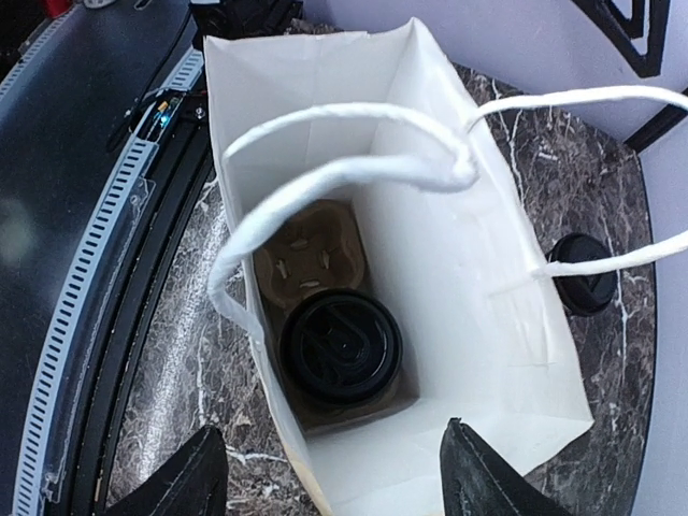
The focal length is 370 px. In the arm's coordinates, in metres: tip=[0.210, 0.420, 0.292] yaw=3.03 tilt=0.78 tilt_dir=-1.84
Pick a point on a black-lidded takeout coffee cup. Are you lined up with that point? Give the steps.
Black-lidded takeout coffee cup: pixel (340, 346)
Going straight down, the gripper lands at: (295, 396)
Gap right in the picture ≈ 0.026 m
Gap up in the picture ≈ 0.042 m
Picture right, in the arm's axes = (cos(yaw), sin(yaw)) = (cos(3.03), sin(3.03)) = (-0.994, 0.111)
Picture up, in the arm's axes = (-sin(yaw), cos(yaw)) = (-0.111, -0.994)
Move = gap right × picture right + gap up × picture up = 0.026 × (-0.994, 0.111) + 0.042 × (-0.111, -0.994) = (-0.031, -0.039) m
New position = tip + move = (0.210, 0.420) + (-0.031, -0.039) = (0.179, 0.381) m
Length of the move = √((-0.031)² + (-0.039)²) = 0.050 m
Lined up (within 0.02 m)? 0.050 ≥ 0.02, so no
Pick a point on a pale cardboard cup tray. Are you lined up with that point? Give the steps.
Pale cardboard cup tray: pixel (312, 253)
Going straight down, the gripper lands at: (295, 396)
Gap right in the picture ≈ 0.013 m
Gap up in the picture ≈ 0.144 m
Picture right, in the arm's axes = (cos(yaw), sin(yaw)) = (cos(3.03), sin(3.03)) = (-0.994, 0.111)
Picture up, in the arm's axes = (-sin(yaw), cos(yaw)) = (-0.111, -0.994)
Move = gap right × picture right + gap up × picture up = 0.013 × (-0.994, 0.111) + 0.144 × (-0.111, -0.994) = (-0.029, -0.142) m
New position = tip + move = (0.210, 0.420) + (-0.029, -0.142) = (0.181, 0.278) m
Length of the move = √((-0.029)² + (-0.142)²) = 0.145 m
Lined up (within 0.02 m)? 0.145 ≥ 0.02, so no
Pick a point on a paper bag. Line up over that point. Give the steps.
Paper bag: pixel (452, 247)
Going straight down, the gripper lands at: (295, 396)
Gap right in the picture ≈ 0.080 m
Gap up in the picture ≈ 0.091 m
Picture right, in the arm's axes = (cos(yaw), sin(yaw)) = (cos(3.03), sin(3.03)) = (-0.994, 0.111)
Picture up, in the arm's axes = (-sin(yaw), cos(yaw)) = (-0.111, -0.994)
Move = gap right × picture right + gap up × picture up = 0.080 × (-0.994, 0.111) + 0.091 × (-0.111, -0.994) = (-0.090, -0.082) m
New position = tip + move = (0.210, 0.420) + (-0.090, -0.082) = (0.120, 0.338) m
Length of the move = √((-0.090)² + (-0.082)²) = 0.122 m
Already lined up (within 0.02 m)? 0.122 ≥ 0.02, so no
